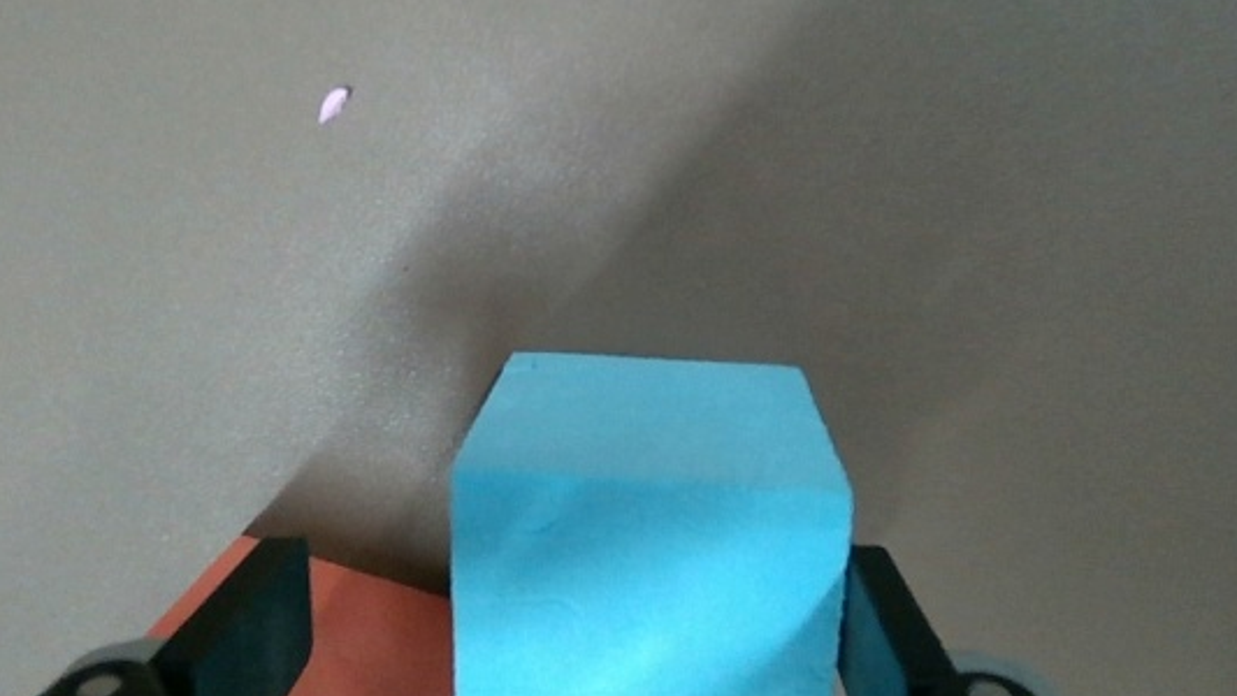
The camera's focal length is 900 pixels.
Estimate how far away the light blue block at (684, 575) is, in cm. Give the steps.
Actual span ≈ 6.0 cm
Edges: (453, 575), (841, 575)
Span in pixels = 841 - 453 = 388 px
Depth = focal length × actual span / span in pixels = 900 × 6.0 / 388 = 13.9 cm
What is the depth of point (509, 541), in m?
0.138
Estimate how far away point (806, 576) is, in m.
0.137
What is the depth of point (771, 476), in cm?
13.9
